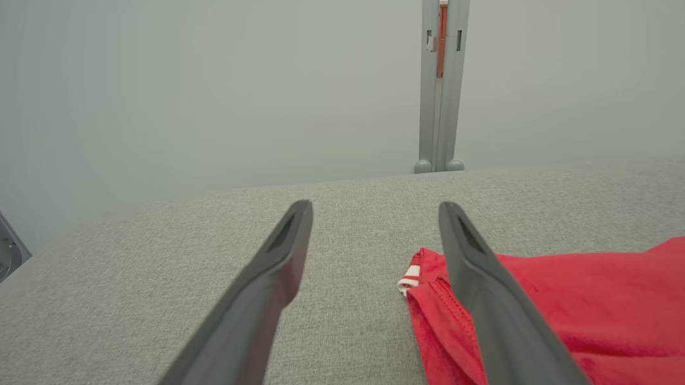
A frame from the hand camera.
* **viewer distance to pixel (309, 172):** 0.72 meters
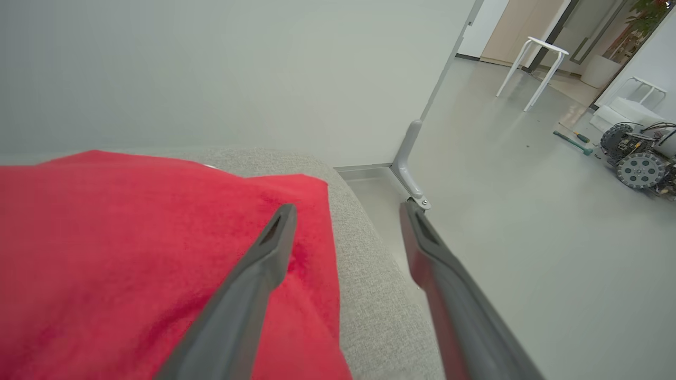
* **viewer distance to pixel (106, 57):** 0.40 meters
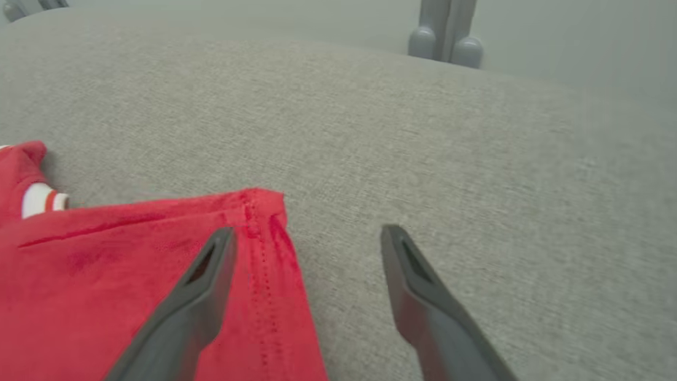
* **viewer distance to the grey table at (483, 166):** 0.20 meters
